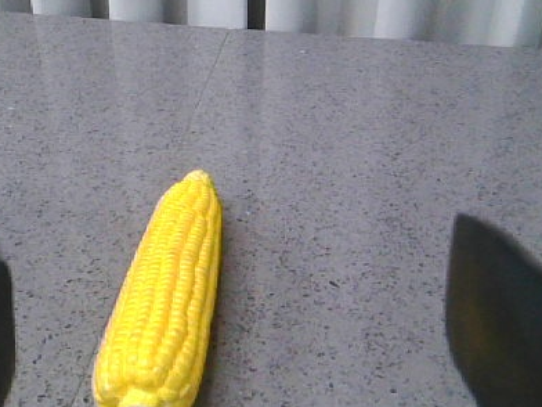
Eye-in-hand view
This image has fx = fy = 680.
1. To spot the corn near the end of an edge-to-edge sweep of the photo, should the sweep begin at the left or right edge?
right
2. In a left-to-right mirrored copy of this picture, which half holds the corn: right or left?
right
